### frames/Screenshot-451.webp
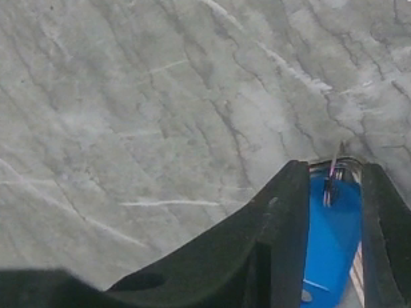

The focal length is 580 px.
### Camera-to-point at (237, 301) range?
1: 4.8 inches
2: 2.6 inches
2

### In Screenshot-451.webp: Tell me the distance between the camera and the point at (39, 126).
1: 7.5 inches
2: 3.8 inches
1

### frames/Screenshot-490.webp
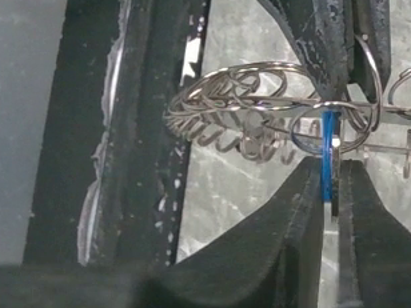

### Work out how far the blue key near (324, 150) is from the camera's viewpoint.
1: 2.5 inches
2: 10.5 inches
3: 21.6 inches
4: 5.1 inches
4

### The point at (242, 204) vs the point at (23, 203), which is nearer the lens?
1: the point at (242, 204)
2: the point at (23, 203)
1

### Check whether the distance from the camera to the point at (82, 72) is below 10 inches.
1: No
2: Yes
1

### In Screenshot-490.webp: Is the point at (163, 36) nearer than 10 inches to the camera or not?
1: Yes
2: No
2

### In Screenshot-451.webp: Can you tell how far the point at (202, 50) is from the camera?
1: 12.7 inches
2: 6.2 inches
2

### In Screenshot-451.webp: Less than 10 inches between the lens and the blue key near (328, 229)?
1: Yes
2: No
1

